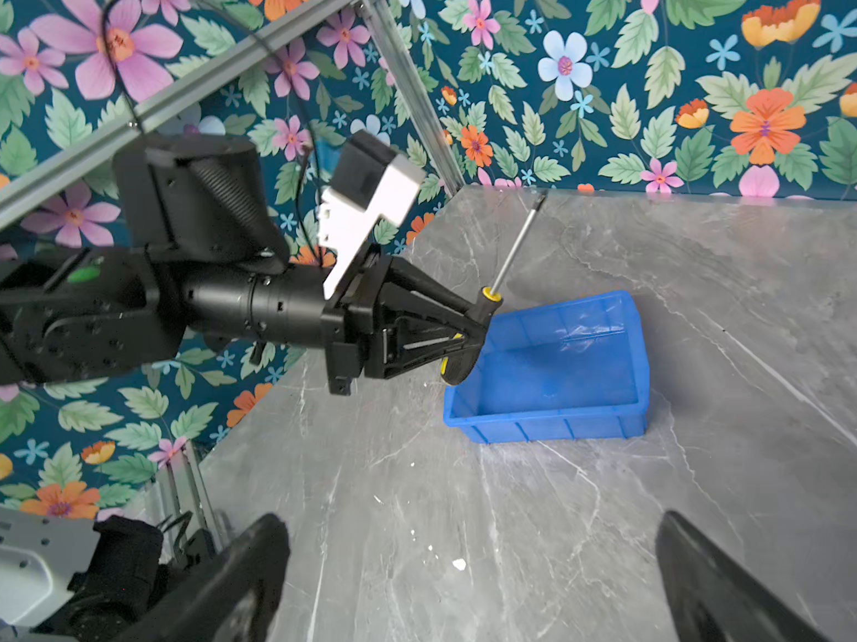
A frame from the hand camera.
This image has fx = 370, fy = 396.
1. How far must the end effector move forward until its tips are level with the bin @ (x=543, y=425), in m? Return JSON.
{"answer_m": 0.213}
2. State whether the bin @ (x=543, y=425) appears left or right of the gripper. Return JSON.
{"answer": "right"}
